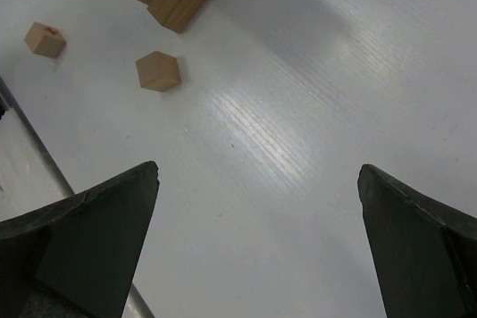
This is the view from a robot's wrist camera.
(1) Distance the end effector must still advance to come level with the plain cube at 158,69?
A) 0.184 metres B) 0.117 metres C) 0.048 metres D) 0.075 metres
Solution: A
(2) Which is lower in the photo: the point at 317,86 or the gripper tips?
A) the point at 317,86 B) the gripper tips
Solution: B
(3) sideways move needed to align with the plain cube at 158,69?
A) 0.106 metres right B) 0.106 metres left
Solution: B
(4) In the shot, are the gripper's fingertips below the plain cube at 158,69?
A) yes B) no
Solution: A
